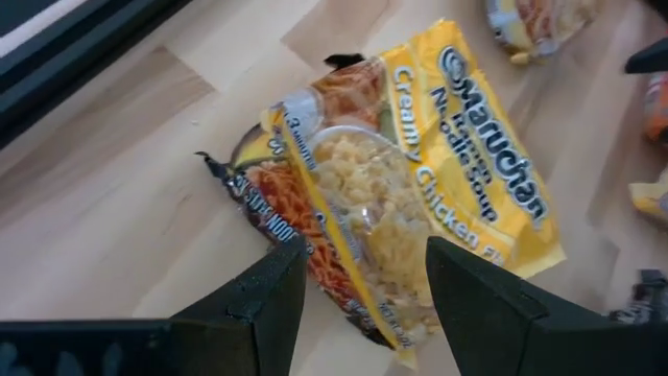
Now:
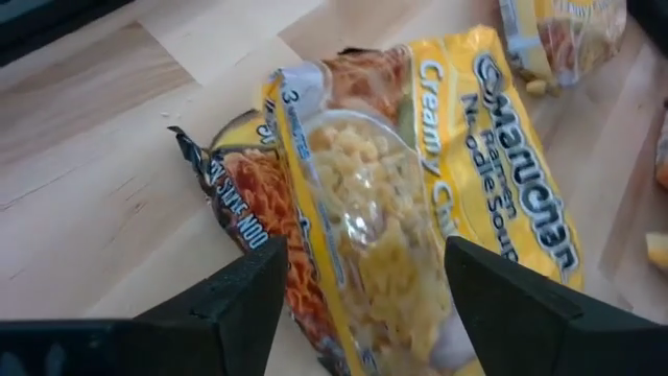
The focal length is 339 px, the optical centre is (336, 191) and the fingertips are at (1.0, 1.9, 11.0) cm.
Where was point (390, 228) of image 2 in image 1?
[387, 211]
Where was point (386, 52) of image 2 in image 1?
[363, 68]
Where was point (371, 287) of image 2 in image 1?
[380, 258]
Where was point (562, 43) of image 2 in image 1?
[539, 14]
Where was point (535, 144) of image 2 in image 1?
[503, 116]
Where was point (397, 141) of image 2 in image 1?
[382, 141]
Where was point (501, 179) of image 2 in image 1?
[474, 152]
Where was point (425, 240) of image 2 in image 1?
[418, 216]
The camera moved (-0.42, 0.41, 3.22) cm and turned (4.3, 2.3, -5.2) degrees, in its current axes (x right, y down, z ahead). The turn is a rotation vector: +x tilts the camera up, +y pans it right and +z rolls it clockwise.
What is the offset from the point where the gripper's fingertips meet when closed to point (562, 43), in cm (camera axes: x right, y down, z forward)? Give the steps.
In image 1: (539, 14)
Lens distortion: small
Corrected for the turn = (539, 14) rotated by (-4.3, -2.3, 5.2) degrees = (528, 66)
Shift in x = 528 − 562 = -34 px
Pixels from centre = 528 − 336 = 192 px
Depth = (focal length × move right − pixels from centre × move ahead) ÷ shift = (339 × (-0.42) − 192 × 3.22) ÷ (-34) = (-142.38 − 618.24) ÷ (-34) = -760.62 ÷ (-34) = 22.4 cm
Right of the camera ≈ 15.1 cm
Down from the camera ≈ -9.9 cm
Offset = (right, down, depth) − fingertips = (15.1, -9.9, 22.4) − (1.0, 1.9, 11.0) = (14.1, -11.8, 11.4) cm
Would the fingertips close on that exact spot? no
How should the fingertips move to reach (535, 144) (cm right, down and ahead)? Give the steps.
In image 1: (503, 116)
Lens distortion: small
Corrected for the turn = (503, 116) rotated by (-4.3, -2.3, 5.2) degrees = (489, 158)
Shift in x = 489 − 535 = -46 px
Pixels from centre = 489 − 336 = 153 px
Depth = (focal length × move right − pixels from centre × move ahead) ÷ shift = (339 × (-0.42) − 153 × 3.22) ÷ (-46) = (-142.38 − 492.66) ÷ (-46) = -635.04 ÷ (-46) = 13.8 cm
Right of the camera = (x − centre x) × depth ÷ focal length = (535 − 336) × 13.8 ÷ 339 = 8.1 cm
Down from the camera = (y − centre y) × depth ÷ focal length = (144 − 191) × 13.8 ÷ 339 = -1.9 cm
Offset = (right, down, depth) − fingertips = (8.1, -1.9, 13.8) − (1.0, 1.9, 11.0) = (7.1, -3.8, 2.8) cm
Would the fingertips close on that exact spot? no
